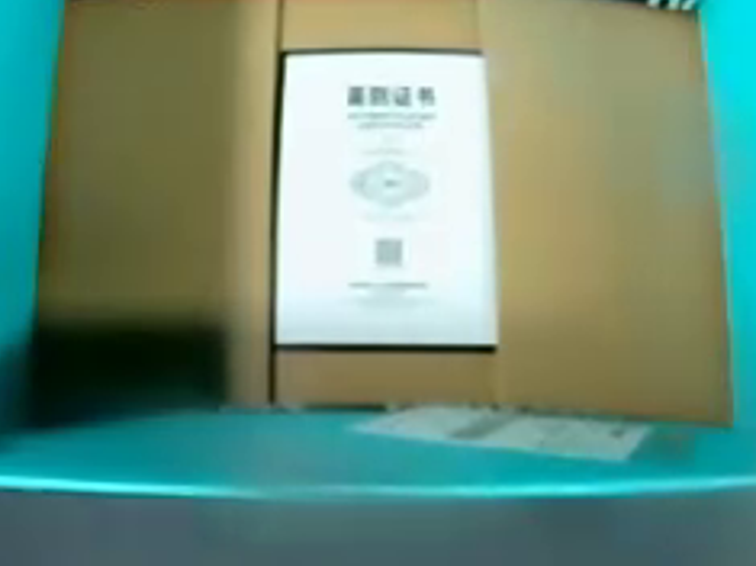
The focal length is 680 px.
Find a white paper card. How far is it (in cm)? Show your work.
Location: (387, 265)
Endpoints: (278, 199), (490, 199)
Size in pixels = 490 - 278 = 212 px
Physical size ≈ 11.1 cm
Distance = focal length × physical size / size in pixels = 680 × 11.1 / 212 = 35.6 cm
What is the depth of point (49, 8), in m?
0.313
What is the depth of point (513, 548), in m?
0.351
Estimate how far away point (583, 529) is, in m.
0.351
